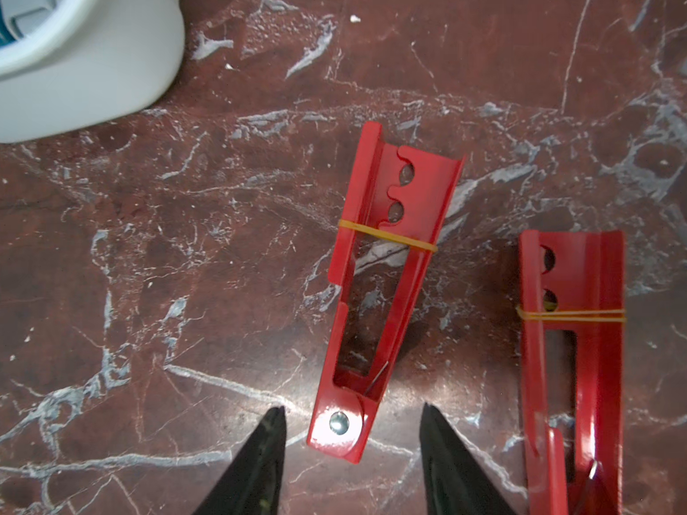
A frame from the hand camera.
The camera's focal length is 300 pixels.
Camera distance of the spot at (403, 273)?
Looks like 156 mm.
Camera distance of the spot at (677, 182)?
Looks like 139 mm.
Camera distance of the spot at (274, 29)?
Looks like 168 mm.
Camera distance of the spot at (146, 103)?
Looks like 160 mm.
